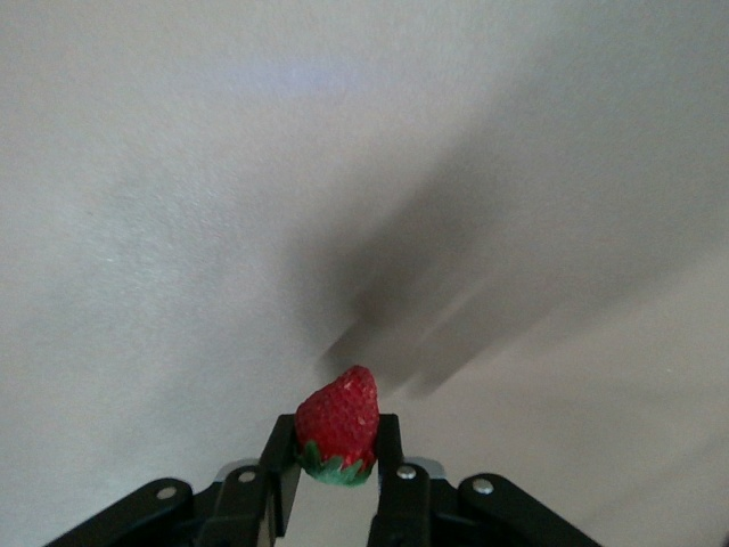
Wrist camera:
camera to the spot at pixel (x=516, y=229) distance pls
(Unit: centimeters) about 15.3 cm
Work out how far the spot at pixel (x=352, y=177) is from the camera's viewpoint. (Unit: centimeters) about 14.6 cm
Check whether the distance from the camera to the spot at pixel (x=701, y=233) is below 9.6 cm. no
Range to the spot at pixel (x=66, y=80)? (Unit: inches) about 5.4 in
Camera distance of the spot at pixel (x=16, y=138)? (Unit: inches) about 5.5 in
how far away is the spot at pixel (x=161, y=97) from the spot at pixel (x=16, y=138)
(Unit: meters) about 0.048 m
